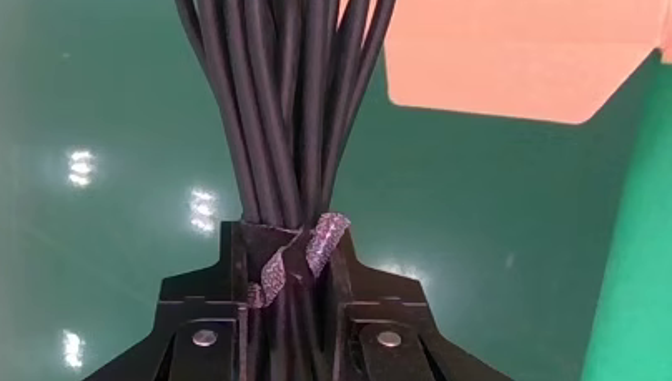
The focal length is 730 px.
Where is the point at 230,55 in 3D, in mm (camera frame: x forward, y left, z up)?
(151, 22, 28)

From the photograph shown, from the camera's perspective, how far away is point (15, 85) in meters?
1.090

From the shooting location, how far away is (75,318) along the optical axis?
1.004 meters

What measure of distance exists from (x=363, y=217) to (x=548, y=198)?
155 millimetres

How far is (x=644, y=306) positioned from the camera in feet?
1.489

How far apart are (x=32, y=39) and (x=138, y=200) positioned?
14.40 inches

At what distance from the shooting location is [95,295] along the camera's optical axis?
0.954m

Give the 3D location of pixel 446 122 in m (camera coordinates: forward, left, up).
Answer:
(0.538, -0.077, 0.048)

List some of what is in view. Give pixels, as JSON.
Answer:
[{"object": "cable", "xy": [298, 24]}]

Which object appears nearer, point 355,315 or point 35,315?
point 355,315

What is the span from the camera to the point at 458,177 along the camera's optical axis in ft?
1.749

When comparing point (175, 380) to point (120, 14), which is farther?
point (120, 14)

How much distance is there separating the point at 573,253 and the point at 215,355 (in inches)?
15.90

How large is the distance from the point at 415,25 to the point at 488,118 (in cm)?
9.3

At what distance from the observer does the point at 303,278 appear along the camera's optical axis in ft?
0.490

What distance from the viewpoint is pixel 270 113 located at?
0.148 metres

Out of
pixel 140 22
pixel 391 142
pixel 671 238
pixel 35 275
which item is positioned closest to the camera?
pixel 671 238

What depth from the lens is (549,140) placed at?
1.601 ft
